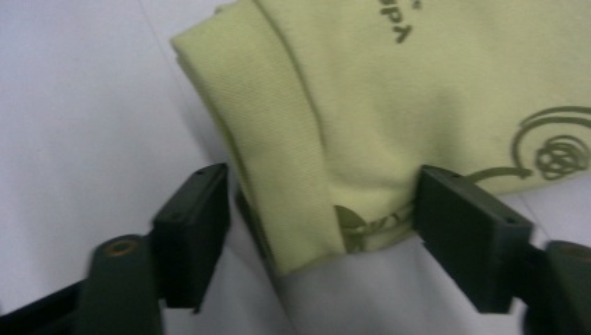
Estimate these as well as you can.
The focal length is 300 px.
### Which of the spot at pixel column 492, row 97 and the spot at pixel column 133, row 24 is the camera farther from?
the spot at pixel column 133, row 24

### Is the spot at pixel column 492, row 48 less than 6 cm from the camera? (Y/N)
N

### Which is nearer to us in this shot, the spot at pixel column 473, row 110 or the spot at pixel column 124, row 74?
the spot at pixel column 473, row 110

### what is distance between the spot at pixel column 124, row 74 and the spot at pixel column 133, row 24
2.2 cm

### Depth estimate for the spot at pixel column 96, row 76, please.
11.7 cm

